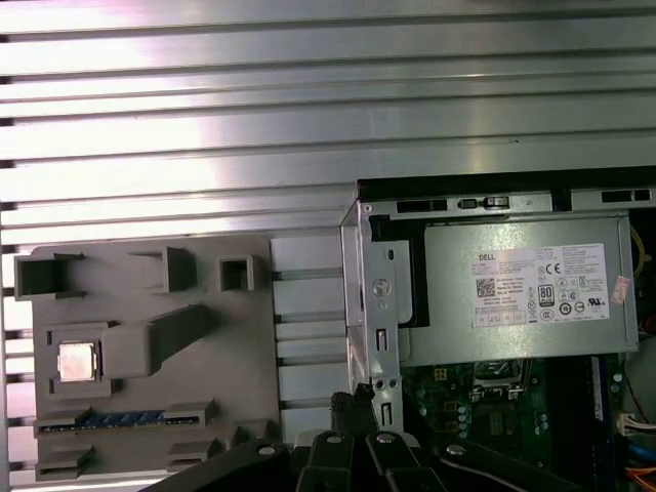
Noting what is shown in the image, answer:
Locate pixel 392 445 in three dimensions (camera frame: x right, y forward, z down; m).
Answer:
(0.017, 0.107, 0.051)

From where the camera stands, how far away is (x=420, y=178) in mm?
214

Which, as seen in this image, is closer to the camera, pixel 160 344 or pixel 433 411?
pixel 160 344

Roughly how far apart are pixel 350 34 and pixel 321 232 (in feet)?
0.631

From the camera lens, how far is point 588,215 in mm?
224

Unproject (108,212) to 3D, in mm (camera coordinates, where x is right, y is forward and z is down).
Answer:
(-206, 380, -37)

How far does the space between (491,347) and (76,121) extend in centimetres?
40.6

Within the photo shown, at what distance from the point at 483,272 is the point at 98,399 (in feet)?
1.144

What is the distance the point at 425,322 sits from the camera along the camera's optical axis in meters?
0.212

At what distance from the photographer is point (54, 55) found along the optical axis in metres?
0.383

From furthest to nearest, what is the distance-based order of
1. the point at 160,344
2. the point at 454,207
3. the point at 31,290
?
the point at 31,290 > the point at 160,344 > the point at 454,207

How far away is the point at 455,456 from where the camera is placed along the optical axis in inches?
3.93

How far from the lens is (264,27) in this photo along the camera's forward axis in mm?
387

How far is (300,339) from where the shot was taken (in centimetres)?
37.9

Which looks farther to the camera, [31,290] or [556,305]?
[31,290]

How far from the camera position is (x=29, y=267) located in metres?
0.339

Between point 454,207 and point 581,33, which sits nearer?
point 454,207

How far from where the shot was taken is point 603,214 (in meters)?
0.225

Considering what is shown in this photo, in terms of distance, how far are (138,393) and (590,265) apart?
1.213ft

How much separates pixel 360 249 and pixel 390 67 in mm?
252

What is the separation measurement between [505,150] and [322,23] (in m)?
0.214

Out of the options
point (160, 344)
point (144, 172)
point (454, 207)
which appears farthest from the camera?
point (144, 172)

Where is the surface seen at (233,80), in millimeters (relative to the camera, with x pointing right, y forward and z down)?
(-89, 385, -163)
